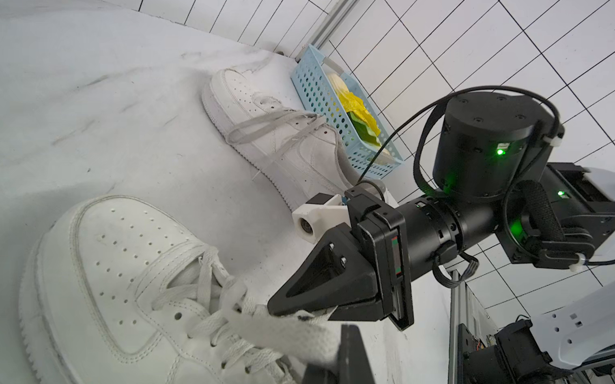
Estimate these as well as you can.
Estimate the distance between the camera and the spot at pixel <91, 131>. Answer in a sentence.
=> That's 25.7 cm.
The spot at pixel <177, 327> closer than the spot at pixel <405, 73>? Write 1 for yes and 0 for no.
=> 1
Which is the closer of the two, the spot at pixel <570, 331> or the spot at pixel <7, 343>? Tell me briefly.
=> The spot at pixel <7, 343>, I think.
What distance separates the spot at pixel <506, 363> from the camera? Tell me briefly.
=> About 42.3 cm.
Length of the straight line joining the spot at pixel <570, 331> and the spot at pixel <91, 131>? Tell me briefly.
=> Somewhere around 62.2 cm.
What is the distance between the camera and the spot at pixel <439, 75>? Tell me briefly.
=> Estimated at 63.1 cm.
